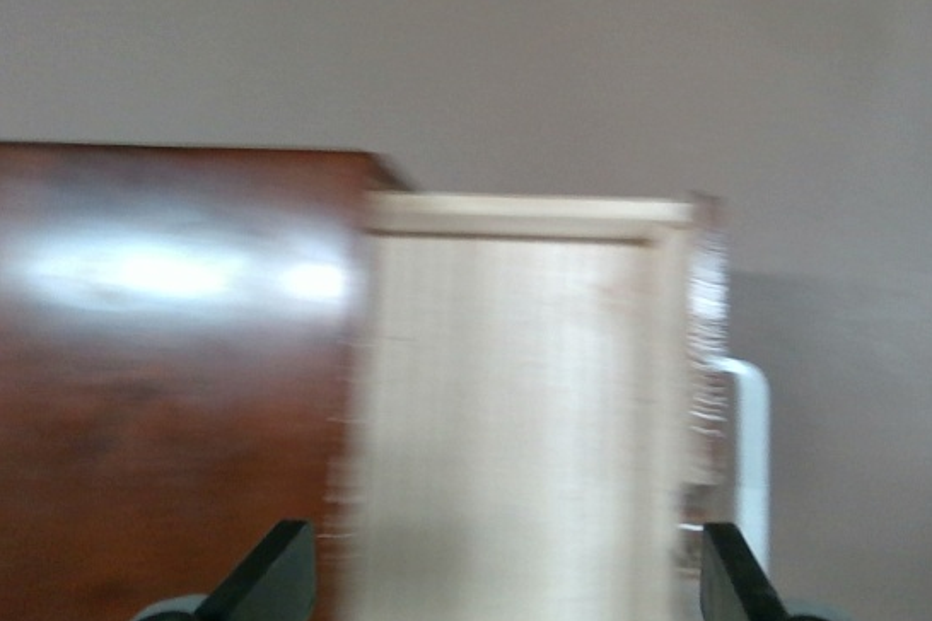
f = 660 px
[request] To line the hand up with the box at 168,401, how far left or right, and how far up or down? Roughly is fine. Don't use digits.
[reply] Left six inches and up zero inches.
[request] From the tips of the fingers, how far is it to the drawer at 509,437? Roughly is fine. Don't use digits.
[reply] Eight inches.
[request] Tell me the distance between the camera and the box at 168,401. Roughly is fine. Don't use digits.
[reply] Twelve inches.
